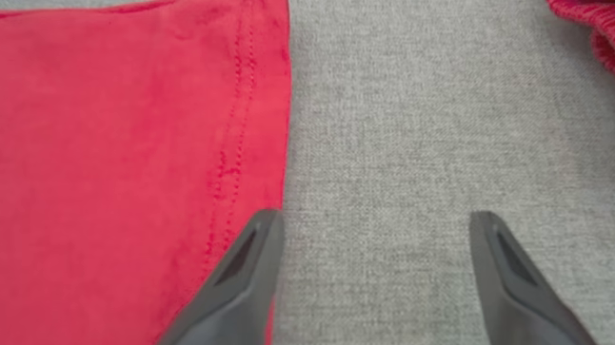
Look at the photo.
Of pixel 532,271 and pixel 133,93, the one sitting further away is pixel 133,93.
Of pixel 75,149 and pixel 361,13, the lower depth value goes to pixel 75,149.
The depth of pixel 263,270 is 9.0 centimeters.
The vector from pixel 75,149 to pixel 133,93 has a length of 2.4 centimeters.
